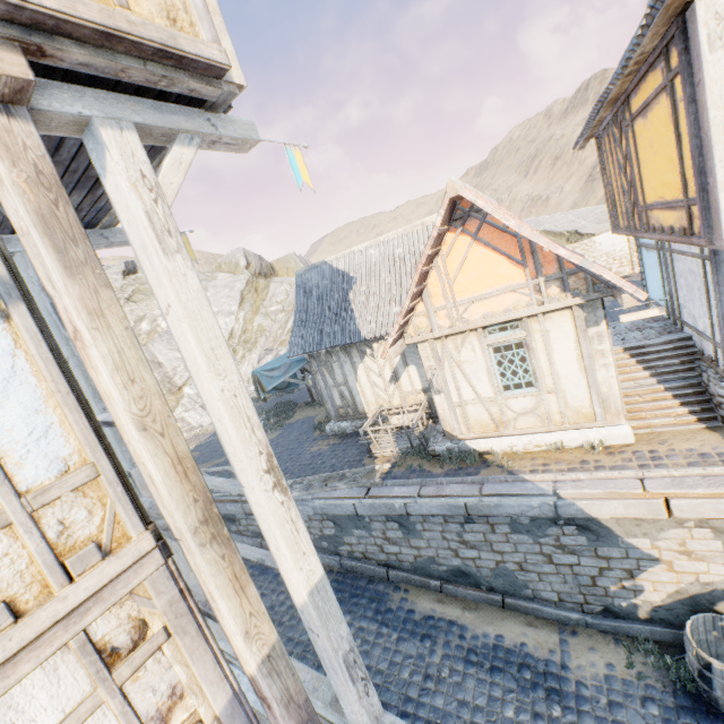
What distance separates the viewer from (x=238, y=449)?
2881 mm

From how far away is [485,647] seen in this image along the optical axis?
7684 millimetres

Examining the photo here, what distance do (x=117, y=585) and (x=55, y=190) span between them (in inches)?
94.8

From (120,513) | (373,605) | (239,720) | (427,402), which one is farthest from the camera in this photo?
(427,402)

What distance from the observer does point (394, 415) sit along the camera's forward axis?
12.9 meters

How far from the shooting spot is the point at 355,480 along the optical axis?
33.1 feet

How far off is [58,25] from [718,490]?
9334 mm

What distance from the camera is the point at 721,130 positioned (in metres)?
4.62

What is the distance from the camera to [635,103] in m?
7.02

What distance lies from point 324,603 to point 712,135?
23.6ft

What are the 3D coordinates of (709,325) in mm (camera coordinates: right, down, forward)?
(7128, -753, 7418)

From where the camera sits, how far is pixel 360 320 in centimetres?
1252

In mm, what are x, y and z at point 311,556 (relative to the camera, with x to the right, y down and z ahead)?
(-450, 1734, 3236)

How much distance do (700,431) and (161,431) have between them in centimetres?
990

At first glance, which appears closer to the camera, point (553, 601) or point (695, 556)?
point (695, 556)

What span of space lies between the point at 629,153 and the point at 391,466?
9.43 meters

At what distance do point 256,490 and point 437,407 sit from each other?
7.33 meters

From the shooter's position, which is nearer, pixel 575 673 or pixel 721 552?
pixel 721 552

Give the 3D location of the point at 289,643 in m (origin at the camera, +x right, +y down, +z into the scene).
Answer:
(-1.71, 6.59, 8.49)

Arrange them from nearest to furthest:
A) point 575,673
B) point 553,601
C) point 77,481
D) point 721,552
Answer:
point 77,481
point 721,552
point 575,673
point 553,601

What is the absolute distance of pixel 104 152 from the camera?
2.42m

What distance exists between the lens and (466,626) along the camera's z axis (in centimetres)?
817

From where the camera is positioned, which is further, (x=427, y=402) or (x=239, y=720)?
(x=427, y=402)
